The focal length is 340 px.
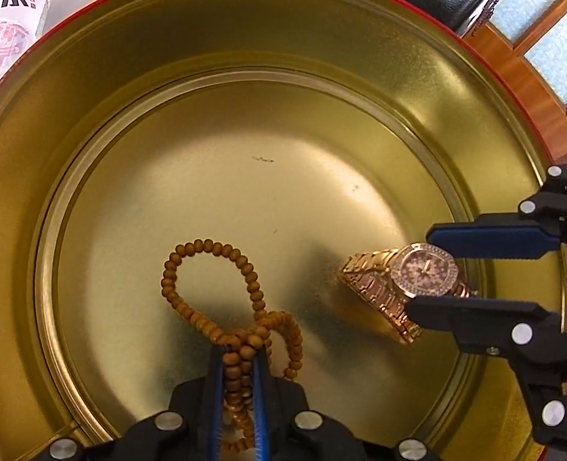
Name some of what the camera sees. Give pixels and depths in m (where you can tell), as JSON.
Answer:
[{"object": "gold jewelled watch", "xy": [423, 273], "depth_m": 0.129}, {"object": "brown wooden bead strand", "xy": [207, 274]}, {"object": "round gold tin", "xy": [142, 93], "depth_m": 0.168}, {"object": "plastic water bottle", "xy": [9, 15]}, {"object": "watch band", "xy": [379, 291]}]

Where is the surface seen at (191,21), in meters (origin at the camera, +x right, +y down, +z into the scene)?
(-0.041, -0.106, 0.141)

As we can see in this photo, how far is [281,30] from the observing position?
0.166 meters

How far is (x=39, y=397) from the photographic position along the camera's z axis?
0.105 meters

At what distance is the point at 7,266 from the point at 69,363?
0.185 ft

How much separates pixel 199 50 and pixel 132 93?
4.4 cm

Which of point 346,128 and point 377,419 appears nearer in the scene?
point 377,419

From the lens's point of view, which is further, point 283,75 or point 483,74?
point 283,75

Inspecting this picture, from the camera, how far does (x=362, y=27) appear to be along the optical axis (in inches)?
6.26

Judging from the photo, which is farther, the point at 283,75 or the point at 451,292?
the point at 283,75

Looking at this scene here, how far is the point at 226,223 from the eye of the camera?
168mm

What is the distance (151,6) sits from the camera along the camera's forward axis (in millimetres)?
118

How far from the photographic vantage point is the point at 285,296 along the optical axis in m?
0.164

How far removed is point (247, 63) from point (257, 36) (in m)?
0.023

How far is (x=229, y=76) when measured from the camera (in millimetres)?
190

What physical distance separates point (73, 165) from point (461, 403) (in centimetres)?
26.0

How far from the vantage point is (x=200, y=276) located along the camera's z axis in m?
0.158

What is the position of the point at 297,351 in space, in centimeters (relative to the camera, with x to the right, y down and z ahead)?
(0.7, 5.5, 14.9)
